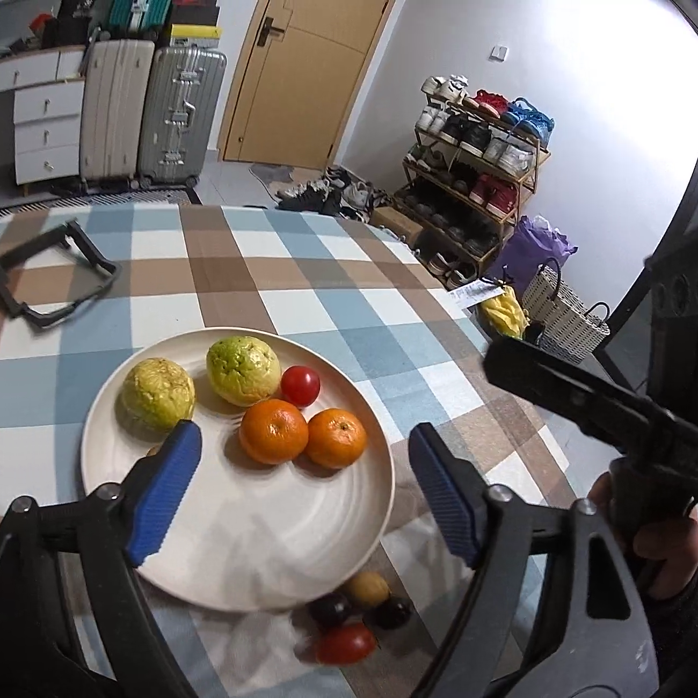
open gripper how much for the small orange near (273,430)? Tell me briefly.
Around 4.2cm across.
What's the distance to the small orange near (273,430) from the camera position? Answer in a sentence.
Its depth is about 18.9cm.
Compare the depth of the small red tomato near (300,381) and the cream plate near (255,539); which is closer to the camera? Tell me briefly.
Looks like the cream plate.
